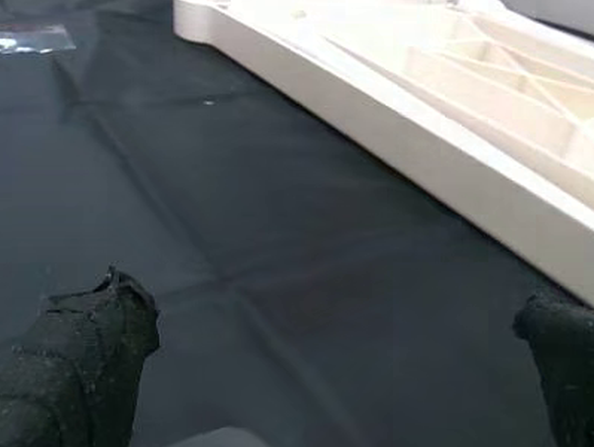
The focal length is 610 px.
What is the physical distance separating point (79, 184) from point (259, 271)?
0.110 metres

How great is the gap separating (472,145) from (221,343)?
18.5 centimetres

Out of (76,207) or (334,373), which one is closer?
(334,373)

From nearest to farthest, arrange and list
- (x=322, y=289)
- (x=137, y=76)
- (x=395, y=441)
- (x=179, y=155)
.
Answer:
1. (x=395, y=441)
2. (x=322, y=289)
3. (x=179, y=155)
4. (x=137, y=76)

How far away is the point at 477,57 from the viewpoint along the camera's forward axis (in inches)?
22.35

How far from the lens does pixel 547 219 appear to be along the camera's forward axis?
0.297 metres

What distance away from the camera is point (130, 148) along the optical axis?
35.2cm

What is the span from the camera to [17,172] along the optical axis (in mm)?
314

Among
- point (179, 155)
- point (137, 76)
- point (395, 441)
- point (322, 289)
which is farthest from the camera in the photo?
point (137, 76)

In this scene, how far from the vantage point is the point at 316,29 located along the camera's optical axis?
0.510 meters

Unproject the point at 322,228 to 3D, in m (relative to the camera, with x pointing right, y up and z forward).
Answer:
(0.013, -0.003, 0.316)

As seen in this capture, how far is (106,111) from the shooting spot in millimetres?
385

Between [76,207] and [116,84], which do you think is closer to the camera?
[76,207]

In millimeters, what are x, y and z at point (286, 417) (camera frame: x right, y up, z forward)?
(-4, -68, 210)

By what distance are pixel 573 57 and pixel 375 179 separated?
0.982 ft

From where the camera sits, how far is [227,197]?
12.84 inches

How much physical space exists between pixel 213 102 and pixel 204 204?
0.130 m

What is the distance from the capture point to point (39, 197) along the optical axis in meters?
0.297

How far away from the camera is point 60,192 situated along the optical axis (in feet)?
0.997

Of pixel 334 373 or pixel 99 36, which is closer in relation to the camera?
pixel 334 373

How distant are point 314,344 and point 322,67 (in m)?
0.224

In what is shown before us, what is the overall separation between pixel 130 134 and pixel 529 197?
0.229 metres

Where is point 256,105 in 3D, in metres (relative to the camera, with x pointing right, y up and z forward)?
(-0.028, 0.084, 0.432)
